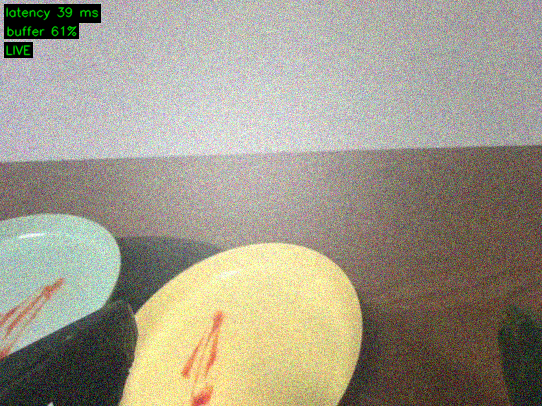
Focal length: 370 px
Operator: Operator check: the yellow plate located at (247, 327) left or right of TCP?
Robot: left
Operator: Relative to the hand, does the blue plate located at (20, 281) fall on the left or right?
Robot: left
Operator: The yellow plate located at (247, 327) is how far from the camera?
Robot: 28 cm
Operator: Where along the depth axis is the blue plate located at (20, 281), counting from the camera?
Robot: 33 cm
